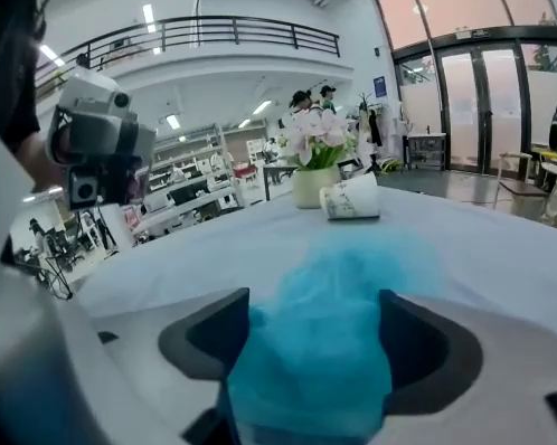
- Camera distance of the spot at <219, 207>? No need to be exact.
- 3.2 m
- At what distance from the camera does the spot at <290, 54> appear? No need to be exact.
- 2.3 m
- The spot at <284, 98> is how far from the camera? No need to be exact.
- 4.4 m
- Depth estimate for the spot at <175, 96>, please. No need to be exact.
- 2.7 m
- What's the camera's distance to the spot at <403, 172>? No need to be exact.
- 2.8 m
